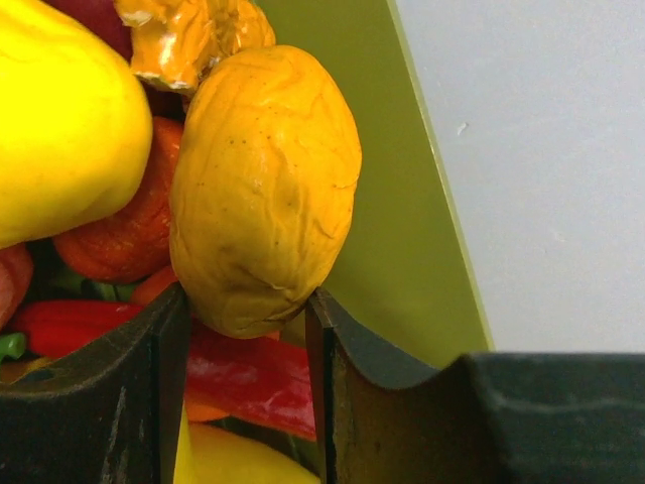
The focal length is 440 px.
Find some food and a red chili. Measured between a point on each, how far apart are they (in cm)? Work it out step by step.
Food: pixel (266, 175), depth ≈ 10.7 cm
Red chili: pixel (61, 323), depth ≈ 14.8 cm
Offset in the image plane ≈ 8.2 cm
Depth offset = 14.8 − 10.7 = 4.1 cm
Total distance = √(offset in the image plane² + depth offset²) = √(8.2² + 4.1²) = 9.2 cm
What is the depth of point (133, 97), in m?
0.114
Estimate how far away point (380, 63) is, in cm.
15.3
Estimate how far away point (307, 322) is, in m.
0.139
